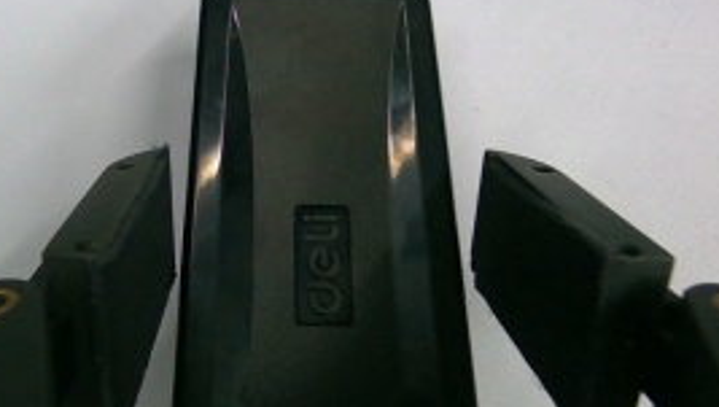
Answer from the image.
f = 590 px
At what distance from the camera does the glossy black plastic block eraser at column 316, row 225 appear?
Roughly 8.5 centimetres
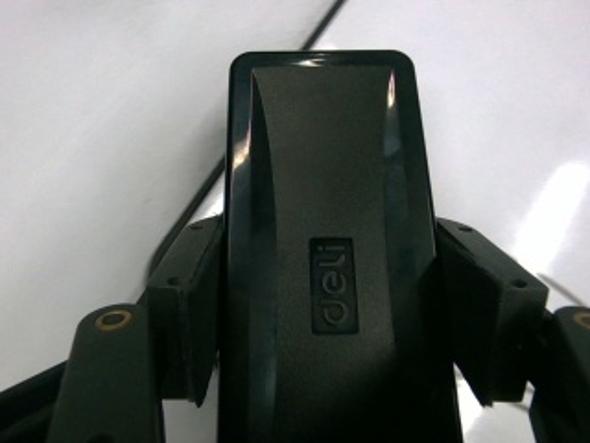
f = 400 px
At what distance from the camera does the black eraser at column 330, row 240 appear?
Roughly 7.9 centimetres
